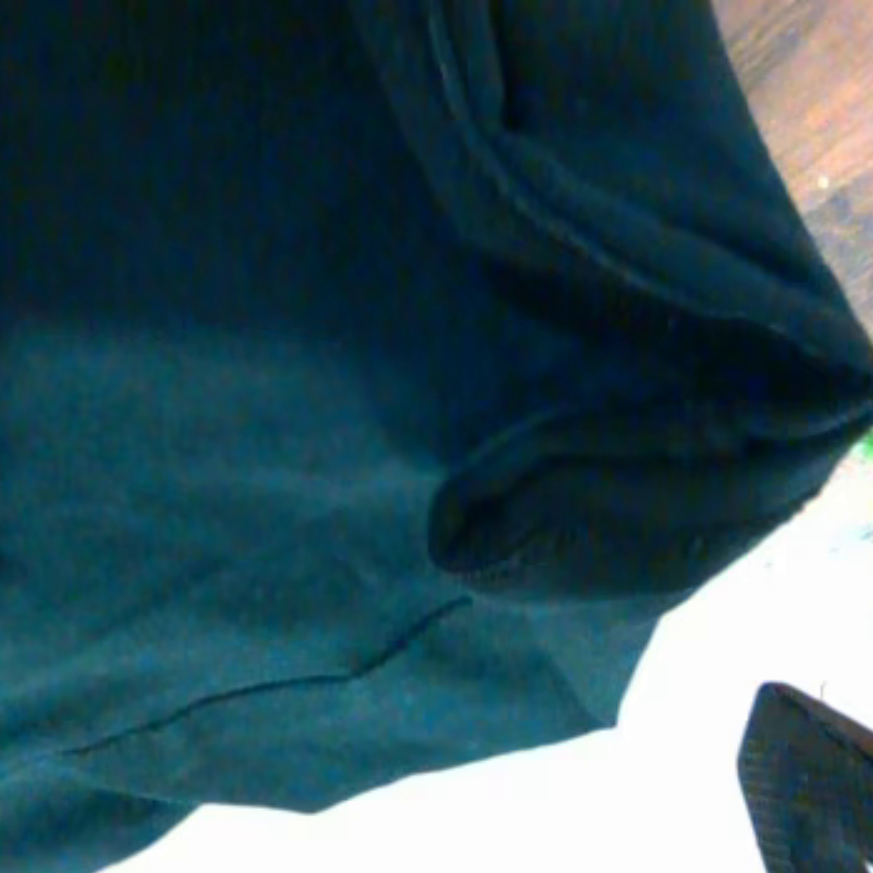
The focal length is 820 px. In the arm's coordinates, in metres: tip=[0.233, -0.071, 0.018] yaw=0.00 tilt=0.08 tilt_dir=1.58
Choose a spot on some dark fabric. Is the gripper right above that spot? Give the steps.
Dark fabric: at (201, 371)
Where the gripper would land: (340, 616)
Gap right in the picture: about -0.019 m
Gap up in the picture: about 0.037 m
Picture right, in the arm's axes = (cos(yaw), sin(yaw)) = (cos(0.00), sin(0.00)) = (1.000, 0.000)
Picture up, in the arm's axes = (-sin(yaw), cos(yaw)) = (0.000, 1.000)
Move = gap right * picture right + gap up * picture up = -0.019 * (1.000, 0.000) + 0.037 * (0.000, 1.000) = (-0.019, 0.037) m
New position = tip + move = (0.233, -0.071) + (-0.019, 0.037) = (0.214, -0.034) m
Distance to move = sqrt((-0.019)^2 + 0.037^2) = 0.042 m
Lined up (within 0.02 m)? 0.042 >= 0.02, so no
